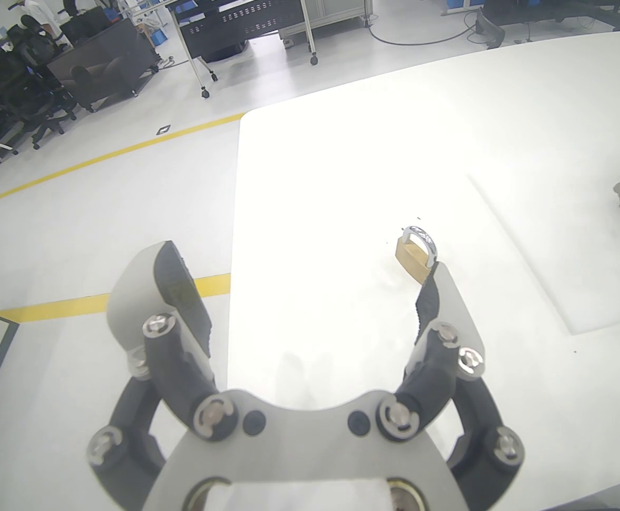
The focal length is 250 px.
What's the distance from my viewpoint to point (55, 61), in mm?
2489 mm.
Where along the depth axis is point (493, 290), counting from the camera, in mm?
221 mm.
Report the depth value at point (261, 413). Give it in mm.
65 mm.
